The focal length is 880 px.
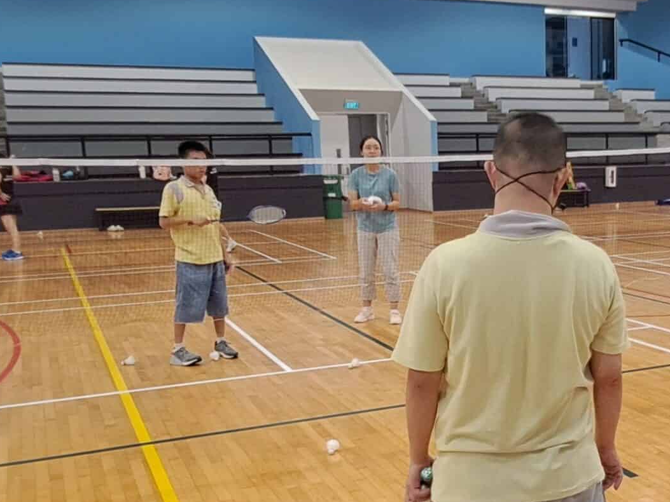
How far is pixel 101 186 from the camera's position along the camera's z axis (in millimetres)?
22309

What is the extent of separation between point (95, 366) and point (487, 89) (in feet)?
76.3

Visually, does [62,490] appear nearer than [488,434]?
No

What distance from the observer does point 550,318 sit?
224cm

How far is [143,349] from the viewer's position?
31.1 ft

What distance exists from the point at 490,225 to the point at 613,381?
61 cm

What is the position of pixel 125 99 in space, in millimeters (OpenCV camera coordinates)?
(-5673, -4143, 25718)

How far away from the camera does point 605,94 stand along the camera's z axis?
102 feet

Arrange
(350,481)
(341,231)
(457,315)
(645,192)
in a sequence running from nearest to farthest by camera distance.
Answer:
1. (457,315)
2. (350,481)
3. (341,231)
4. (645,192)

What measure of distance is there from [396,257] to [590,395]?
787cm

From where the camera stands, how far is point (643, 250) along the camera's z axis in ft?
52.0

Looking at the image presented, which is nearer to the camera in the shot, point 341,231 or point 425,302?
point 425,302

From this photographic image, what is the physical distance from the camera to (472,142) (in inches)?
1064

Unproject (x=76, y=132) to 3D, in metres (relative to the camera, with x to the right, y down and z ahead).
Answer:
(-6.74, -3.08, 24.70)

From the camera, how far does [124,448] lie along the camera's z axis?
6382mm

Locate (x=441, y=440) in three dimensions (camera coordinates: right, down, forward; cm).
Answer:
(30, 53, 242)

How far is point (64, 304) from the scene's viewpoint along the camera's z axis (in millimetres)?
12352

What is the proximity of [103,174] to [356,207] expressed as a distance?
15100mm

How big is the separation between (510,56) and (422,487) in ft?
101

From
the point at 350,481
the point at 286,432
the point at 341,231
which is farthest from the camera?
the point at 341,231

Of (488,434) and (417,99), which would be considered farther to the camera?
(417,99)

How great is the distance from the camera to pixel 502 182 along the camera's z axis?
236 centimetres

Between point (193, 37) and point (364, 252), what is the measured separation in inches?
774
